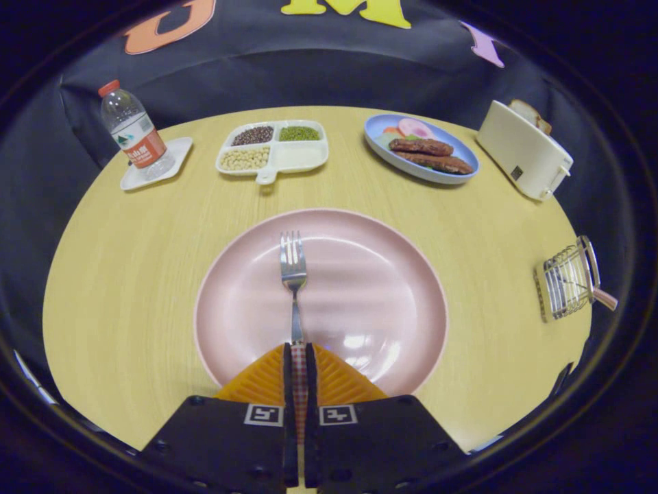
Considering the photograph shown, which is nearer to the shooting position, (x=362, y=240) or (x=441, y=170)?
(x=362, y=240)

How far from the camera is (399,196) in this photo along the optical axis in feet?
0.892

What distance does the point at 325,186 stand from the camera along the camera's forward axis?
0.270 m

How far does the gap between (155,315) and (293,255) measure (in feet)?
0.540

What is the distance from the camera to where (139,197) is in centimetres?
24.6

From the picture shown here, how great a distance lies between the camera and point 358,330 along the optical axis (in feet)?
0.574

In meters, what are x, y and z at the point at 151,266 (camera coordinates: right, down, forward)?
(-0.202, 0.025, 0.192)

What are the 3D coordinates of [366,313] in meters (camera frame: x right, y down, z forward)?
(0.034, 0.066, 0.183)

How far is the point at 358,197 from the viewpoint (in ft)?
0.866

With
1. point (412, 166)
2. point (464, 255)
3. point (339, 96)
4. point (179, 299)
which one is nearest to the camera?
point (179, 299)

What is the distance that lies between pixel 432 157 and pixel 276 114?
1.109 ft

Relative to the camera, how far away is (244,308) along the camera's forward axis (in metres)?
0.174

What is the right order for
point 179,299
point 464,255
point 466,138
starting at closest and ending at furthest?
point 179,299 → point 464,255 → point 466,138

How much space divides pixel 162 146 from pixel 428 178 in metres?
0.405

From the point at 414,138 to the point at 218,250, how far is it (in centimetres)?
37.8

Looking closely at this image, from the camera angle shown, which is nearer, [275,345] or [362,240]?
[275,345]

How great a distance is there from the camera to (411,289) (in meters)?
0.194

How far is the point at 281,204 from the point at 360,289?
0.142 meters

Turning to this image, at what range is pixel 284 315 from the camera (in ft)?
0.578

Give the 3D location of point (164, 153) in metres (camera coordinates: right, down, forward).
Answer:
(-0.252, -0.176, 0.246)

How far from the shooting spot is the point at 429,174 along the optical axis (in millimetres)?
267

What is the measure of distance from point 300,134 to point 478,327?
0.397 metres

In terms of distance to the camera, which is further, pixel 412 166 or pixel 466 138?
pixel 466 138
